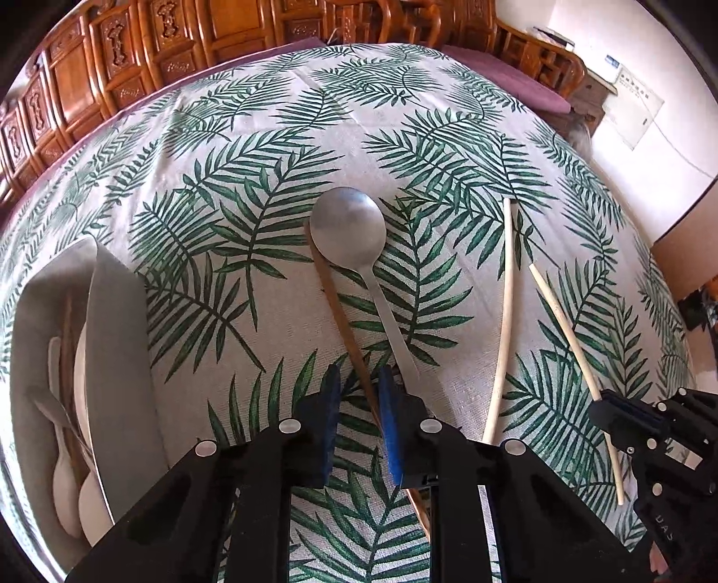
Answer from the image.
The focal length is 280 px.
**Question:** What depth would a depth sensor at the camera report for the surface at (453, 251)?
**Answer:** Its depth is about 16 cm.

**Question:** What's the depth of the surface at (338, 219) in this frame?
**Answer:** Looks like 15 cm.

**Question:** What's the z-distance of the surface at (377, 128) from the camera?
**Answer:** Close to 21 cm.

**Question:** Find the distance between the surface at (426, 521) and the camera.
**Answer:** Depth: 10 cm.

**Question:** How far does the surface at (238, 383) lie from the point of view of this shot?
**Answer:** Around 13 cm.

